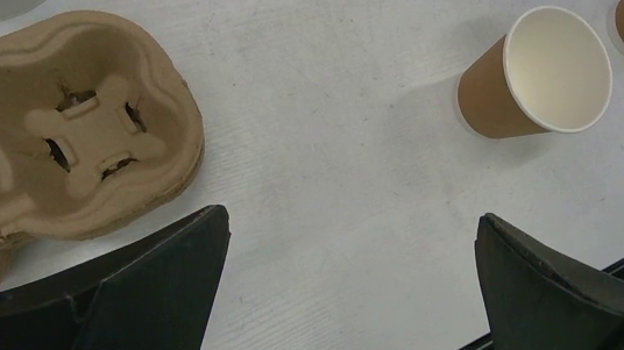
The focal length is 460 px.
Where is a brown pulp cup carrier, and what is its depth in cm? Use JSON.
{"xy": [100, 143], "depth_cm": 26.4}
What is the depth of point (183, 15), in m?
0.319
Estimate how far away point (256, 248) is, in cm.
31.5
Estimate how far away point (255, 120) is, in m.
0.326
